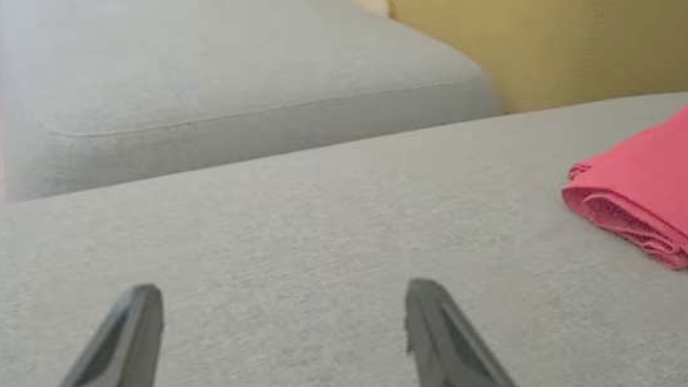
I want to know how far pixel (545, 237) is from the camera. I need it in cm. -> 32.7
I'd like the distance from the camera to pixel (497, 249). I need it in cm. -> 31.6
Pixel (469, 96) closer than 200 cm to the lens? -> yes
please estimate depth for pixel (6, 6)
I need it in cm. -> 102.7
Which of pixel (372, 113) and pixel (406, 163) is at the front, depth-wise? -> pixel (406, 163)
